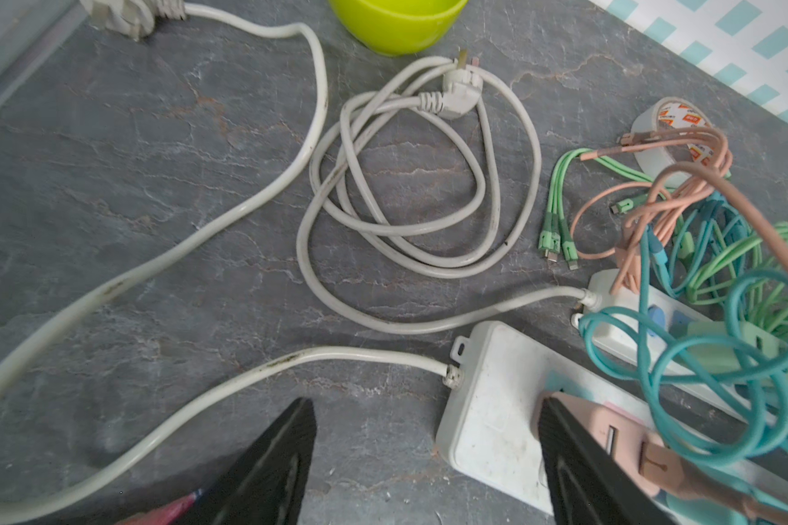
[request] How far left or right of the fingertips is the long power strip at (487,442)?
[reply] 3.4 centimetres to the right
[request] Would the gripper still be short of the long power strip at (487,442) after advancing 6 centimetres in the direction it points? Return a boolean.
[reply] false
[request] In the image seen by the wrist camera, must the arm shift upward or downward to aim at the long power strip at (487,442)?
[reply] down
